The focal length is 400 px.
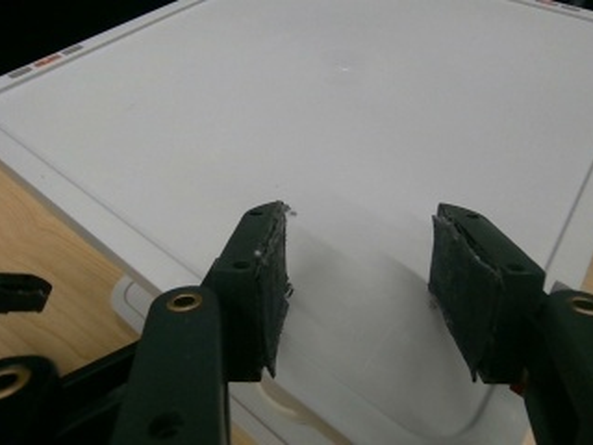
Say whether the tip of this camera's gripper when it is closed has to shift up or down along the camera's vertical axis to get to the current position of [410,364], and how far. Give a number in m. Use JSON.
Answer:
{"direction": "down", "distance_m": 0.028}

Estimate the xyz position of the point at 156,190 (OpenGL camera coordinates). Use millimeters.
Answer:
(-48, 11, -142)

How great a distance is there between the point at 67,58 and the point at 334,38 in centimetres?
13.4

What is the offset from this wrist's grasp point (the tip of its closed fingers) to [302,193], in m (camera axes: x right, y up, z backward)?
(-0.015, 0.016, -0.027)

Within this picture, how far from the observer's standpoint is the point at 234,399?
0.818ft

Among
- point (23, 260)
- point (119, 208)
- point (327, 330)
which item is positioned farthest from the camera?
point (23, 260)

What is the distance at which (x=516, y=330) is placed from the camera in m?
0.066

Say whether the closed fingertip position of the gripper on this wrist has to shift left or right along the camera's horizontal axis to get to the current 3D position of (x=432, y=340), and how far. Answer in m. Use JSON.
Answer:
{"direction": "right", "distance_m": 0.017}

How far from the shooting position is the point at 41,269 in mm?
332

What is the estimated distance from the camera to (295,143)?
0.509ft

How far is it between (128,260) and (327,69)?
12.6 centimetres

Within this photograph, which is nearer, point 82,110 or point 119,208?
point 119,208

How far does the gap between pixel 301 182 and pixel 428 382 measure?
76 mm

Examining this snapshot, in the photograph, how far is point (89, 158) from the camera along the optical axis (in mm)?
155

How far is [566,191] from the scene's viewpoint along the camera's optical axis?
13.0 centimetres

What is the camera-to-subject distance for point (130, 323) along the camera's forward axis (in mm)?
287

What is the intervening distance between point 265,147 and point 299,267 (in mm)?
57

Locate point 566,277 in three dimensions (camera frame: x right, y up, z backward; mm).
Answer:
(74, -15, -105)

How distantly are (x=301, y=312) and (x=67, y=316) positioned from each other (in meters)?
0.261

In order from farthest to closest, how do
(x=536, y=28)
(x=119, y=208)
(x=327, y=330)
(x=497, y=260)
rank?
(x=536, y=28)
(x=119, y=208)
(x=327, y=330)
(x=497, y=260)

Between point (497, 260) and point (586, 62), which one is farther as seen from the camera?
point (586, 62)

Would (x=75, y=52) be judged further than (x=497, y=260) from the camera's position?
Yes

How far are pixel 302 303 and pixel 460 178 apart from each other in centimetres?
7.2

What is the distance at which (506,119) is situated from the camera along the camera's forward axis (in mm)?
157

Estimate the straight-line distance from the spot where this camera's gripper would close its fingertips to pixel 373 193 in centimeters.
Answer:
3.1

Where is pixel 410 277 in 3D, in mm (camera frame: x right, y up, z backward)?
(33, -16, -113)

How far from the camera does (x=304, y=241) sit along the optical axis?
4.88 inches
